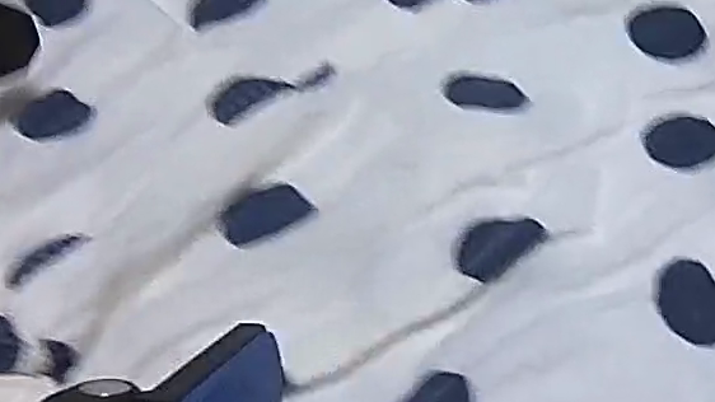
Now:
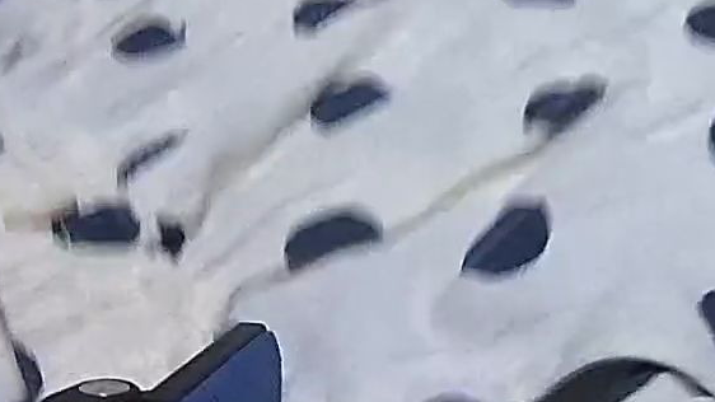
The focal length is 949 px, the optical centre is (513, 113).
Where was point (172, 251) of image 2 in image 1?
[58, 375]
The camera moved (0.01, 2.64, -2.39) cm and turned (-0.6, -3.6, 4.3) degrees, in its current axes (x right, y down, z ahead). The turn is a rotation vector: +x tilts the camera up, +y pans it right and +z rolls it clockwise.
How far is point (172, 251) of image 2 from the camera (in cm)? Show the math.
Match in image 1: (58, 375)
Lens distortion: too large to triangulate
Depth ≈ 19.9 cm
